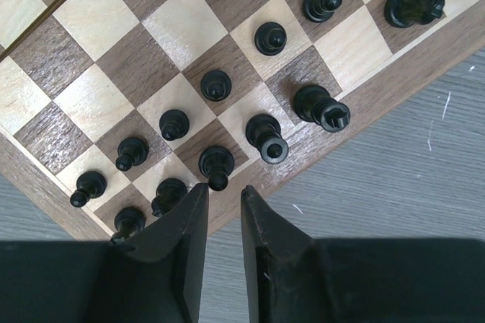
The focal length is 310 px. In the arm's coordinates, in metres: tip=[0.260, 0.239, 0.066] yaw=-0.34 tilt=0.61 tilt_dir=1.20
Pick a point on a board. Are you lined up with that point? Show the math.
Board: pixel (187, 24)
Spot straight below the gripper: (222, 190)
Error right in the image ≈ -0.017 m
Error up in the image ≈ 0.078 m
Image right, in the arm's axes = (cos(yaw), sin(yaw)) = (cos(-0.34), sin(-0.34)) = (0.943, -0.333)
Image up, in the arm's axes = (-sin(yaw), cos(yaw)) = (0.333, 0.943)
Move = error right × image right + error up × image up = -0.017 × (0.943, -0.333) + 0.078 × (0.333, 0.943) = (0.010, 0.079) m
Goal = tip + move = (0.260, 0.239) + (0.010, 0.079) = (0.270, 0.318) m
Distance to move = √(0.010² + 0.079²) = 0.080 m
Lined up (within 0.02 m)? 0.080 ≥ 0.02, so no
